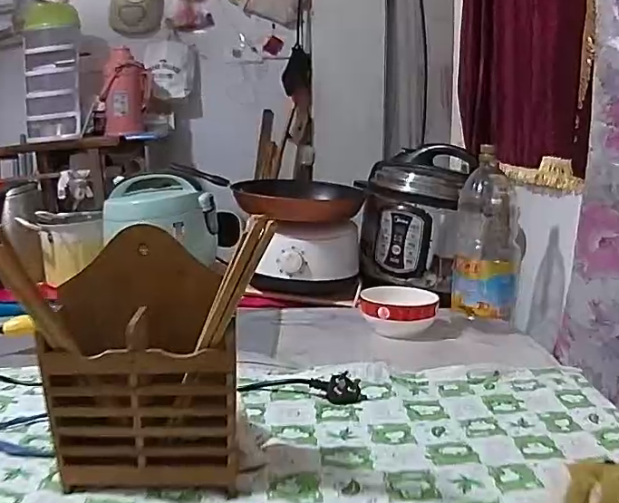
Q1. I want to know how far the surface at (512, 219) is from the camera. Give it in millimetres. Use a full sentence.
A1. The distance from the camera to the surface at (512, 219) is 876 millimetres.

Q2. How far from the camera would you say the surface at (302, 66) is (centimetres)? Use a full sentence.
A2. The surface at (302, 66) has a depth from the camera of 240.4 centimetres.

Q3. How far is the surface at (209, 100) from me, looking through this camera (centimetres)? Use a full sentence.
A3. Measured from the camera, the surface at (209, 100) is 247.9 centimetres away.

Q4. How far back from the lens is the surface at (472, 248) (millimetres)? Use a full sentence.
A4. The surface at (472, 248) lies at roughly 850 millimetres from the camera.

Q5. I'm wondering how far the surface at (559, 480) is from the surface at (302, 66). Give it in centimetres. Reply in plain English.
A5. Straight-line distance, the surface at (302, 66) to the surface at (559, 480): 228.6 centimetres.

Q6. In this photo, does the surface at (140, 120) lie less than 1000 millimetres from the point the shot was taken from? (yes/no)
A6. no

